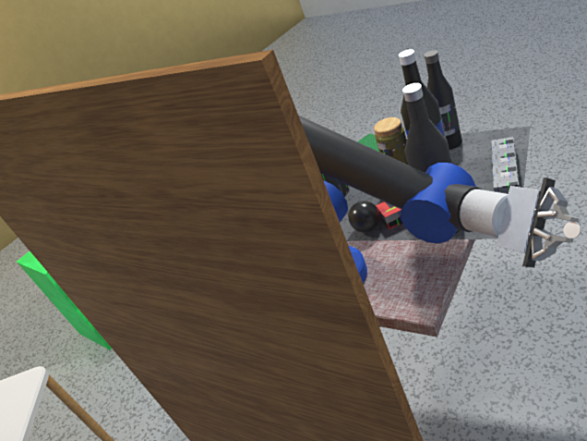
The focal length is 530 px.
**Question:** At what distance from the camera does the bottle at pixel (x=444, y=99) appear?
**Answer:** Approximately 116.7 cm.

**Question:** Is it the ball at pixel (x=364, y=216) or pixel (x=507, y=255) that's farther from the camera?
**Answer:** Pixel (x=507, y=255).

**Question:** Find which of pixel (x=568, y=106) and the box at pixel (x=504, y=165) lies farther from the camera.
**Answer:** Pixel (x=568, y=106).

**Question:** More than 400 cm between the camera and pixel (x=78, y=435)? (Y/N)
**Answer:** N.

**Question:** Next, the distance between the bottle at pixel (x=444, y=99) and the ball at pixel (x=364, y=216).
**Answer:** Approximately 34.2 cm.

